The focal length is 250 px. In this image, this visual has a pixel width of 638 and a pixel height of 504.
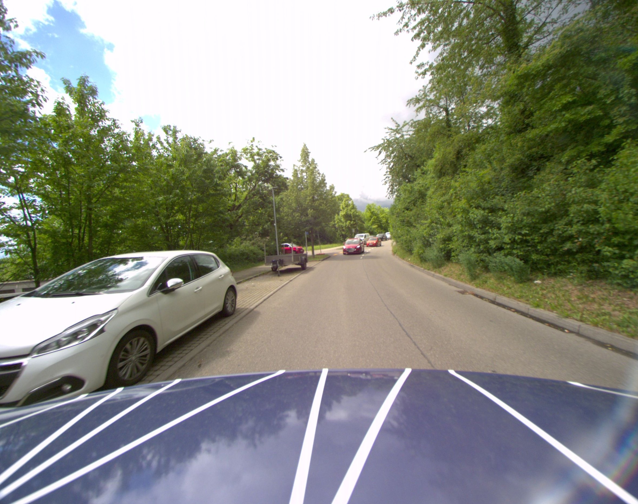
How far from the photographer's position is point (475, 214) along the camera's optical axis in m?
7.20

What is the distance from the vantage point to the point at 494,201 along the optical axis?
22.4 feet

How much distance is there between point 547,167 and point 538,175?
12.2 inches

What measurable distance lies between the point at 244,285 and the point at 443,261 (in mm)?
8382

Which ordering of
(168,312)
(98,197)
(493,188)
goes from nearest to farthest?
(168,312), (493,188), (98,197)

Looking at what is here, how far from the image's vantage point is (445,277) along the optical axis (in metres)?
9.10

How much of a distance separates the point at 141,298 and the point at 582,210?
7.19 metres

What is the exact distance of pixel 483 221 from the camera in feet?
21.6

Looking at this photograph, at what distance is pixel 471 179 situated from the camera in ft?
25.9

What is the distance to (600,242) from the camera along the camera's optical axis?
3.96m

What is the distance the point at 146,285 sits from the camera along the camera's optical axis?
129 inches

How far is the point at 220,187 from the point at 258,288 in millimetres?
5248

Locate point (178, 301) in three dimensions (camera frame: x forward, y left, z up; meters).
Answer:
(3.72, 2.08, -0.73)

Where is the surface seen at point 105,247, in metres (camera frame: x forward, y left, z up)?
(8.52, 7.22, 0.17)

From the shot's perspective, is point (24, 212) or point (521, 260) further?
point (24, 212)

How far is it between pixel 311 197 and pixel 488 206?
13.4 meters

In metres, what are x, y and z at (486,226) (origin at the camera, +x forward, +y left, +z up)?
(6.84, -4.79, 0.72)

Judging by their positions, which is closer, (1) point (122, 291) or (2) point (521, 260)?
(1) point (122, 291)

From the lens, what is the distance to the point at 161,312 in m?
3.35

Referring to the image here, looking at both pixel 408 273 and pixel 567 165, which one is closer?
pixel 567 165

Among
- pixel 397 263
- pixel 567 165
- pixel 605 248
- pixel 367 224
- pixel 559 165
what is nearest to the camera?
pixel 605 248

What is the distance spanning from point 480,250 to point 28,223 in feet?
44.7

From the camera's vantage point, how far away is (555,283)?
5.38 m
